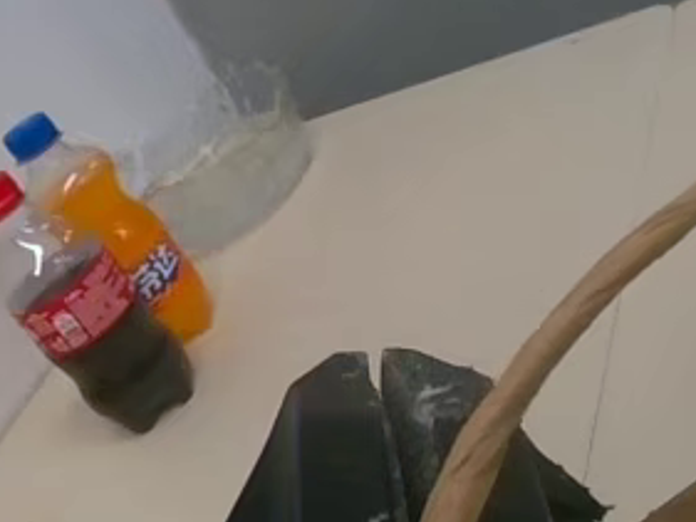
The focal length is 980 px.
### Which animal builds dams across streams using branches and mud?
Beavers build dams across streams using branches and mud.

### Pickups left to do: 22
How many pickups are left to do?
There are 22 pickups left to do.

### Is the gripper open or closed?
The gripper looks closed, or very nearly so, with its dark fingers almost touching.

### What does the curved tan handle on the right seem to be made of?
Twisted paper, by the look of it

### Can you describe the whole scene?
Two soft drink bottles, one dark with a red cap and one orange with a blue cap, stand on a pale surface next to a clear container. The dark fingers of a gripper reach in from the bottom of the view. A twisted tan strip that looks like a handle curves across the right side.

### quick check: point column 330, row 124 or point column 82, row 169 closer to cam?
point column 82, row 169

